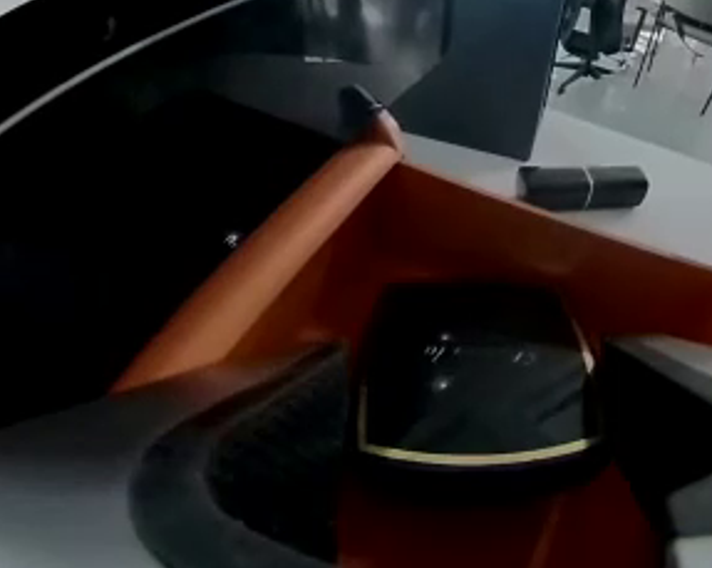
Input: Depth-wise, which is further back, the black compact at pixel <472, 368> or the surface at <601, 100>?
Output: the surface at <601, 100>
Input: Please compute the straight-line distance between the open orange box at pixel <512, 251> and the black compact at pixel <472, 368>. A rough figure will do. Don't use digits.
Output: four centimetres
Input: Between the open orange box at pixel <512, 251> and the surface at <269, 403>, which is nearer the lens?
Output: the surface at <269, 403>
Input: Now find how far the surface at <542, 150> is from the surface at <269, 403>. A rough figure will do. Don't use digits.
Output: twenty-one centimetres
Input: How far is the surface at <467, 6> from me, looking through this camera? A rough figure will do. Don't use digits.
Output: fourteen centimetres
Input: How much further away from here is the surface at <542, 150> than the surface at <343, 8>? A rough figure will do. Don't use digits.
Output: thirteen centimetres
